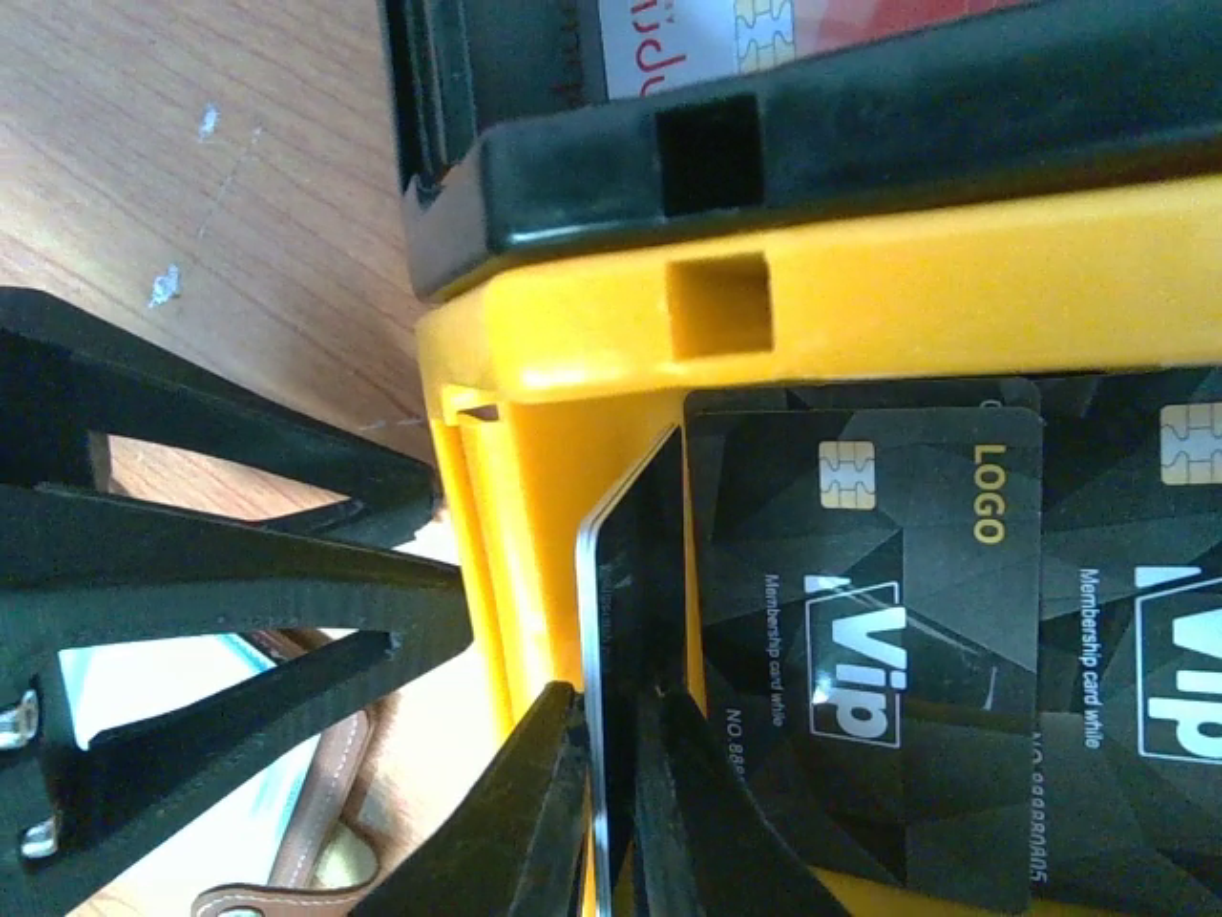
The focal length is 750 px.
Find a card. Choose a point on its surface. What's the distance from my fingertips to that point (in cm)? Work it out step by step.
Where the fingertips would meet: pixel (622, 709), depth ≈ 9.6 cm
Card: pixel (867, 526), depth ≈ 11.3 cm
Forward = object depth − fingertip depth = 11.3 − 9.6 = 1.7 cm
Right of the fingertips ≈ 3.8 cm
Down from the fingertips ≈ -2.2 cm
Distance = √(forward² + right² + down²) = √(1.7² + 3.8² + (-2.2)²) = 4.7 cm
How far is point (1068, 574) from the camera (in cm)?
10.5
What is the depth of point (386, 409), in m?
0.156
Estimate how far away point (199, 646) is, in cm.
18.1
